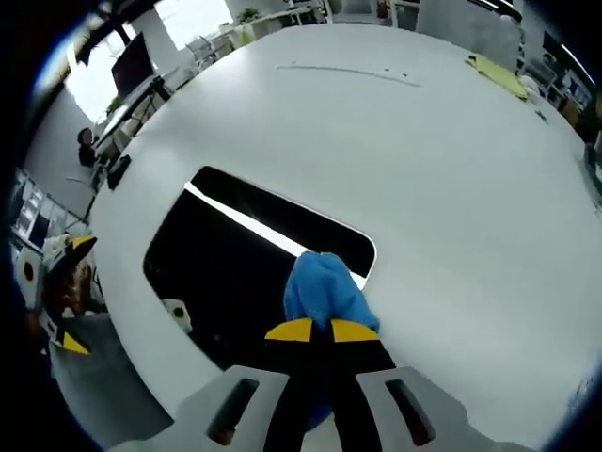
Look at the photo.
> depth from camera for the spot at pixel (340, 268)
0.126 metres
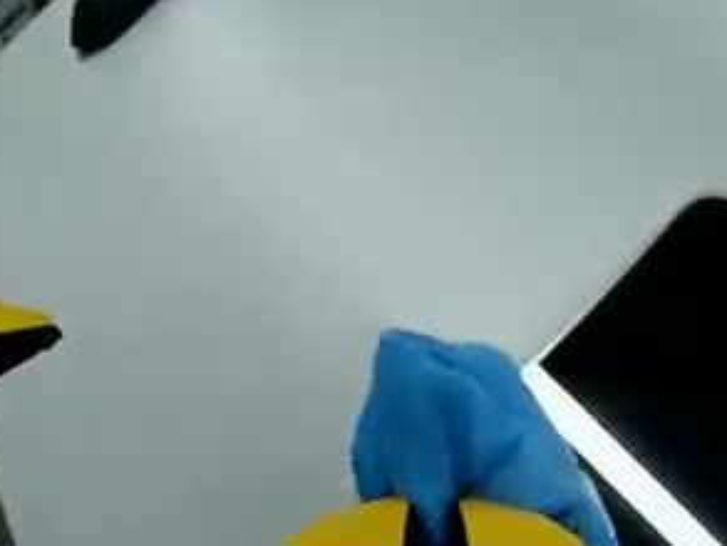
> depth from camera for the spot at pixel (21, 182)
0.276 metres
